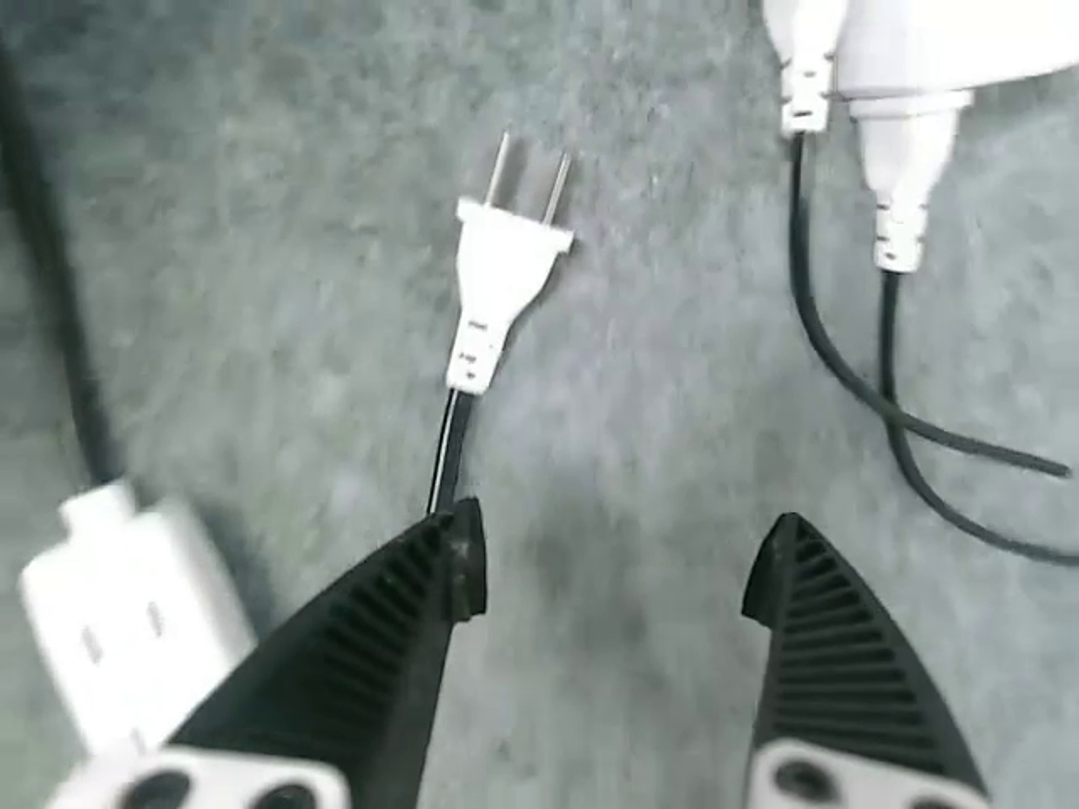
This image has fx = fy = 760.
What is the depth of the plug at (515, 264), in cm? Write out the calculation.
Actual size ≈ 2.1 cm
Endpoints: (457, 261), (551, 267)
Size in pixels = √((551 - 457)² + (267 - 261)²) = 94 px
Distance = focal length · actual size / size in pixels = 760 · 2.1 / 94 = 17.0 cm
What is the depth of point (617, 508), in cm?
19.1
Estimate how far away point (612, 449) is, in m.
0.189
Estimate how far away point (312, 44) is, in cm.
15.8
